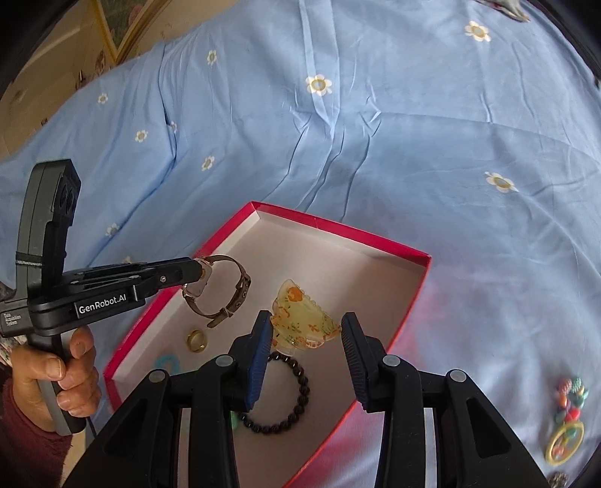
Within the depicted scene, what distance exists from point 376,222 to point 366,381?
0.619 feet

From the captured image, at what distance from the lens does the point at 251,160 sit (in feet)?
1.421

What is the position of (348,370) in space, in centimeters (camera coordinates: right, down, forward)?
(3.0, 8.0, 14.7)

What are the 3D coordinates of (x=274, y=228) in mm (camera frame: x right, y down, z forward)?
(-36, -34, 264)

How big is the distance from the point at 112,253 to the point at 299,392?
559 millimetres

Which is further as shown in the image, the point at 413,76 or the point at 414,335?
the point at 413,76

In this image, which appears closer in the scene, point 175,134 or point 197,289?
point 197,289

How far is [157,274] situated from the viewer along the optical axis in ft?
0.468

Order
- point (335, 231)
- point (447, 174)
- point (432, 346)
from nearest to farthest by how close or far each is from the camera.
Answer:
1. point (432, 346)
2. point (335, 231)
3. point (447, 174)

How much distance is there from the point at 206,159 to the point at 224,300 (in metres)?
0.450

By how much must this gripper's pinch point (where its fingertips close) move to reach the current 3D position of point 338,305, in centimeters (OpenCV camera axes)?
(2.6, 0.2, 5.5)

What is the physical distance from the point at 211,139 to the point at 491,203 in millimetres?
604

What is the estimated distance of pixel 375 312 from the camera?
0.170 meters

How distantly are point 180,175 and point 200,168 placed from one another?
0.309ft

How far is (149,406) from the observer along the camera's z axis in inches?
1.81

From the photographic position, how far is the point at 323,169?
344 millimetres

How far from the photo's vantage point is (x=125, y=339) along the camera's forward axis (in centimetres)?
18.3

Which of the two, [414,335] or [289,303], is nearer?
[289,303]

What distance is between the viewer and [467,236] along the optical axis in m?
0.176

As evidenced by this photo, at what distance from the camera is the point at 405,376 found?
0.064 m

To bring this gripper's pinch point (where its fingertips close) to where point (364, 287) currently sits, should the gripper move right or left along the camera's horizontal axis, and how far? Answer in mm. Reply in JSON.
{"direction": "right", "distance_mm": 48}

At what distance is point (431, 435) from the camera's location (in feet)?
0.318

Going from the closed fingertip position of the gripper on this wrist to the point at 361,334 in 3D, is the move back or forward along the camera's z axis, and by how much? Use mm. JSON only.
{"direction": "back", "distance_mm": 38}

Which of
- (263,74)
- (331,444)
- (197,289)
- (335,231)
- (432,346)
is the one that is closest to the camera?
(331,444)

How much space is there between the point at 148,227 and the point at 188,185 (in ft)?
0.446

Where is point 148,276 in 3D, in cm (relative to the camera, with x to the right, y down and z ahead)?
(-10.8, 1.3, 13.2)

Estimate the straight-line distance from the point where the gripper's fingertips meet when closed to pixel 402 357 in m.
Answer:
0.077
